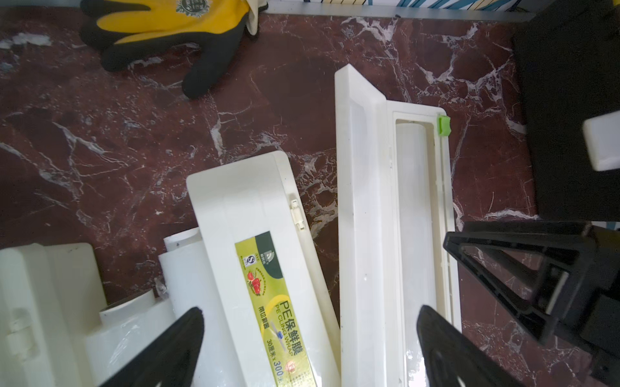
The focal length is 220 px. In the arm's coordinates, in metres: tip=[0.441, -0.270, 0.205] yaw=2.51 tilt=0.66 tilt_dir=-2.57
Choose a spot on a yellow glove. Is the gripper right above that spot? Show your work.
Yellow glove: pixel (168, 20)
Going straight down, the gripper lands at: (280, 272)
Gap right in the image ~ -0.121 m
Gap up in the image ~ 0.257 m
Image right, in the arm's axes = (cos(yaw), sin(yaw)) = (cos(2.51), sin(2.51)) = (-0.807, 0.590)
Image up, in the arm's axes = (-sin(yaw), cos(yaw)) = (-0.590, -0.807)
Move = gap right * image right + gap up * image up = -0.121 * (-0.807, 0.590) + 0.257 * (-0.590, -0.807) = (-0.054, -0.279) m
Target = tip + move = (0.441, -0.270) + (-0.054, -0.279) = (0.387, -0.549) m
Length of the move = sqrt((-0.054)**2 + (-0.279)**2) = 0.284 m
Lined up (within 0.02 m)? 0.284 >= 0.02, so no
